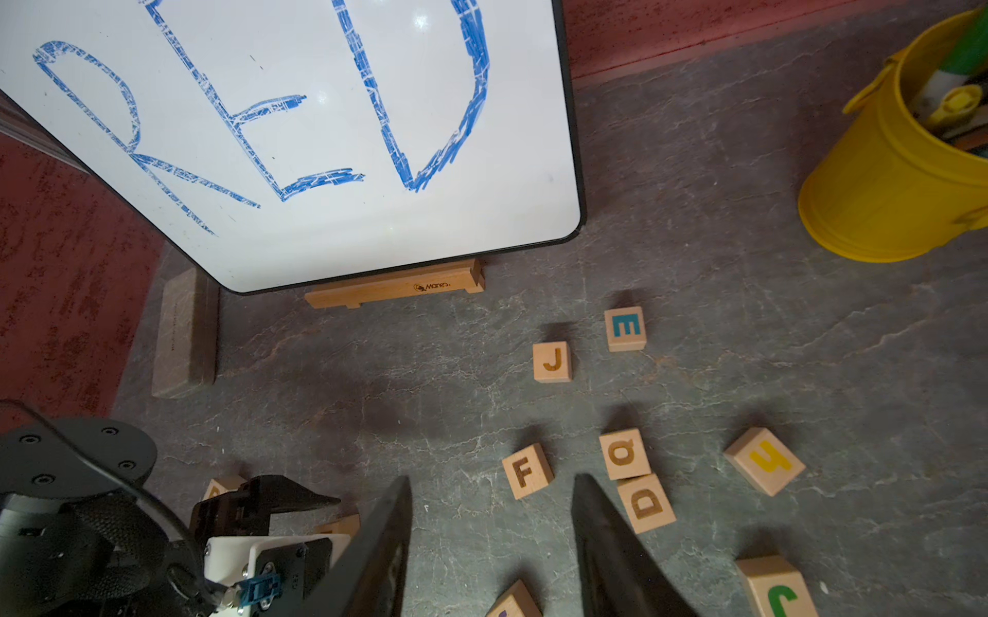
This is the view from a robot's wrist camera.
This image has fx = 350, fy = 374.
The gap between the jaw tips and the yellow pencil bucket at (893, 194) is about 29.2cm.
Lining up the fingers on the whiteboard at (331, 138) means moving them 12.0cm to the left and 7.5cm up.
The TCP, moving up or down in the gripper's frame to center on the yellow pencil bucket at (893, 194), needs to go 4.9cm up.
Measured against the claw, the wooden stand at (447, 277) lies left.
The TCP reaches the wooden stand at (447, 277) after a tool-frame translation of 3.9cm to the left, 3.5cm down and 23.0cm forward.
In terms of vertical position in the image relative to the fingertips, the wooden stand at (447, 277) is further up.
